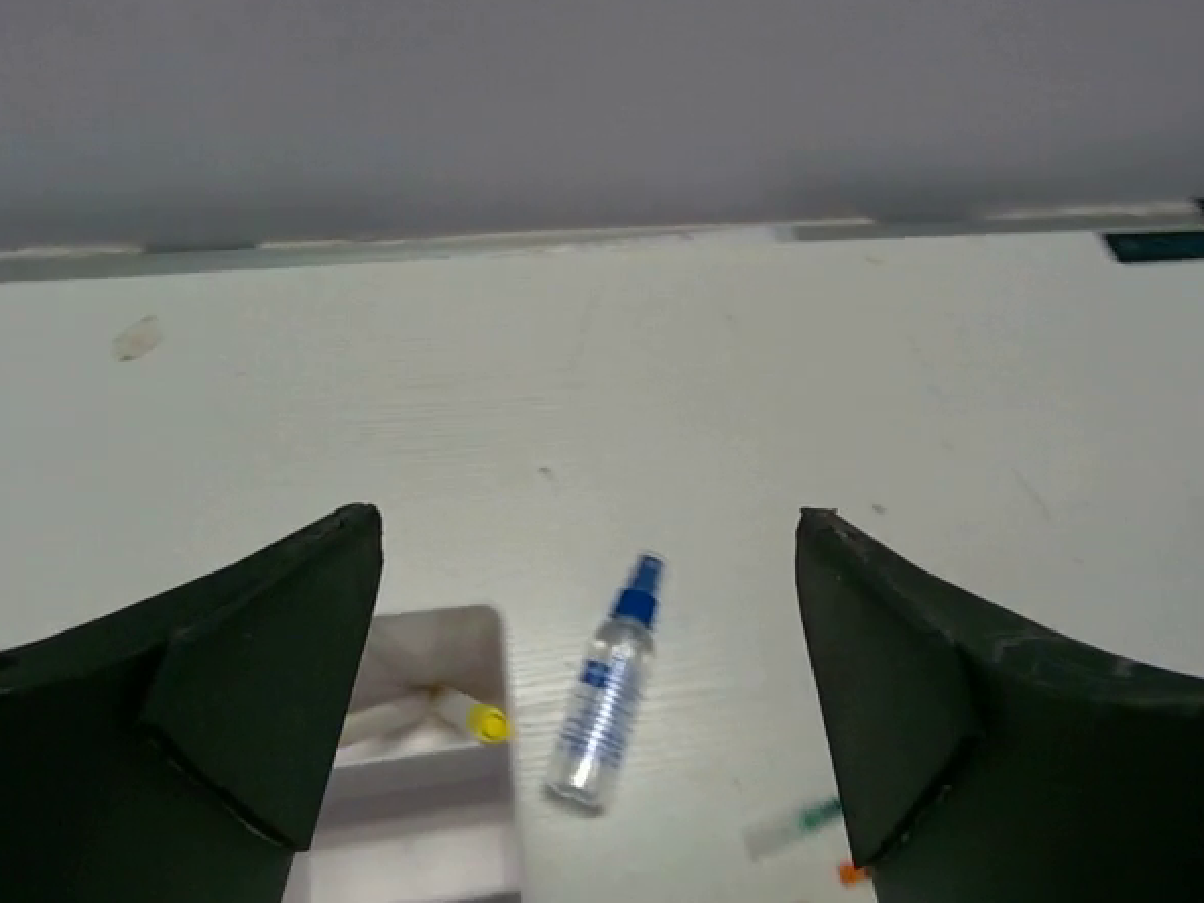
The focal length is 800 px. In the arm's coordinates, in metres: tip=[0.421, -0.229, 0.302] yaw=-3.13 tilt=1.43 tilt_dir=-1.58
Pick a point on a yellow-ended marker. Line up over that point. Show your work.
Yellow-ended marker: at (480, 720)
Where the gripper would land: (517, 766)
Error right in the image ≈ -0.018 m
Error up in the image ≈ -0.001 m
Image right, in the arm's axes = (cos(yaw), sin(yaw)) = (cos(-3.13), sin(-3.13)) = (-1.000, -0.012)
Image up, in the arm's axes = (-sin(yaw), cos(yaw)) = (0.012, -1.000)
Move = error right * image right + error up * image up = -0.018 * (-1.000, -0.012) + (-0.001) * (0.012, -1.000) = (0.018, 0.001) m
Goal = tip + move = (0.421, -0.229) + (0.018, 0.001) = (0.439, -0.228) m
Distance to move = sqrt(0.018^2 + 0.001^2) = 0.018 m
Lined up before moving (within 0.02 m)? 0.018 < 0.02, so yes
